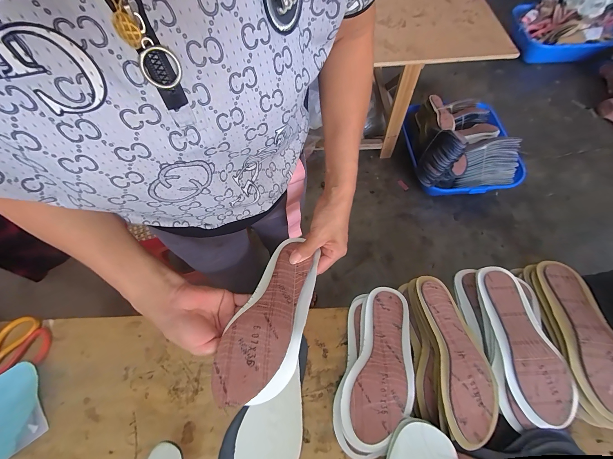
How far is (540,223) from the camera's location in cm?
143.9

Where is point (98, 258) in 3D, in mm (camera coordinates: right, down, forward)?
(-234, 32, 292)

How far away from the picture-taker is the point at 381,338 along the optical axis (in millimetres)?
434

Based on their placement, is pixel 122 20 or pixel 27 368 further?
pixel 27 368

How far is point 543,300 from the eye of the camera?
45.0 cm

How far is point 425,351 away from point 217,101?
0.468 m

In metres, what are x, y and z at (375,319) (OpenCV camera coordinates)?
(0.121, 0.158, 0.453)

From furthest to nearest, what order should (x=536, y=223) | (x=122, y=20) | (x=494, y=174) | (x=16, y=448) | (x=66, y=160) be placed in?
(x=536, y=223), (x=494, y=174), (x=16, y=448), (x=66, y=160), (x=122, y=20)

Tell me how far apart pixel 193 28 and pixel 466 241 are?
153.2cm

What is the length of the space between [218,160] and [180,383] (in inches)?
17.28

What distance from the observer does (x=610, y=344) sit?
39.7 centimetres

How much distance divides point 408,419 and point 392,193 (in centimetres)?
128.3

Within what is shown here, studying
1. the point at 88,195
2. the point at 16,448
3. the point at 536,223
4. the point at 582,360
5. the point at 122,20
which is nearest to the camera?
the point at 122,20

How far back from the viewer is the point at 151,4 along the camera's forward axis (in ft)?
0.424

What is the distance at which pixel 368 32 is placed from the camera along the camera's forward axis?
0.995 ft

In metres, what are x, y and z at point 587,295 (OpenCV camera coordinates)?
(0.485, 0.115, 0.446)

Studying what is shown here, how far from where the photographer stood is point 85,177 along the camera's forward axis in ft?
0.563

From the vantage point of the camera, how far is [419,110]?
1.518m

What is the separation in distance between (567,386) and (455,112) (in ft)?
5.164

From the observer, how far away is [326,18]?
184 mm

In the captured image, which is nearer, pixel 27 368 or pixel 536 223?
pixel 27 368
